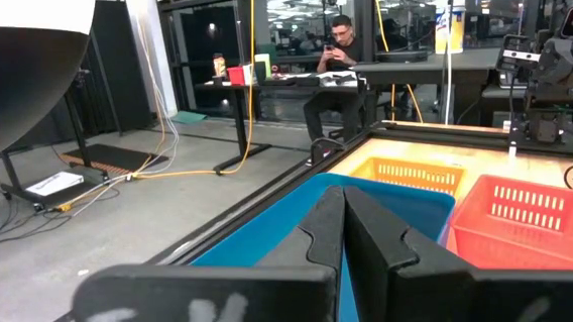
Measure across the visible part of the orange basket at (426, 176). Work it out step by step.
Real span ≈ 14.8 cm
Edge pixels: (363, 162), (460, 182)
Span in the image = √((460 - 363)² + (182 - 162)²) = 99 px
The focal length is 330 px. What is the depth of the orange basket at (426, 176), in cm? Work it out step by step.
Depth = focal length · real span / span in the image = 330 · 14.8 / 99 = 49.3 cm
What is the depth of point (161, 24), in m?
4.511
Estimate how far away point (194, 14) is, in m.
4.305
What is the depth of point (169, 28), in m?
4.547
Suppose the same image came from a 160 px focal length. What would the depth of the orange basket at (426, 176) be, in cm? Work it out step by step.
Depth = focal length · real span / span in the image = 160 · 14.8 / 99 = 23.9 cm
